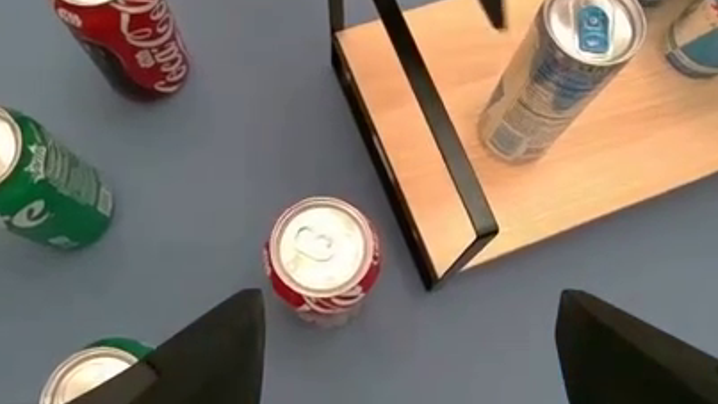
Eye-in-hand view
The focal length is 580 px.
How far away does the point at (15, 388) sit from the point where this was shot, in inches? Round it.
15 inches
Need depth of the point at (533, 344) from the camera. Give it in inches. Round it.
16 inches
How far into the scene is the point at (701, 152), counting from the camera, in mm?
420 millimetres
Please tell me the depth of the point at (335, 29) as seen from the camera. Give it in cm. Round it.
43 centimetres
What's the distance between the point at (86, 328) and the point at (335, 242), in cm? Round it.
22 centimetres
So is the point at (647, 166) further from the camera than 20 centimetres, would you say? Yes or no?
Yes
